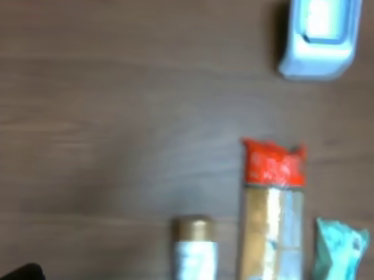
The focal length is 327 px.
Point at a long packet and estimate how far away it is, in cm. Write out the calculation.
Pixel: (272, 247)
Edge pixels: (239, 241), (302, 244)
Size in pixels = √((302 - 239)² + (244 - 241)²) = 63 px
Real size ≈ 8.6 cm
Distance = focal length · real size / size in pixels = 327 · 8.6 / 63 = 44.6 cm
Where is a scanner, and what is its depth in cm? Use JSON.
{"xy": [322, 27], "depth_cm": 42.4}
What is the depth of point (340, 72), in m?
0.475
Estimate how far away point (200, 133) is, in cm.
45.9
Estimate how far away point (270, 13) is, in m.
0.494
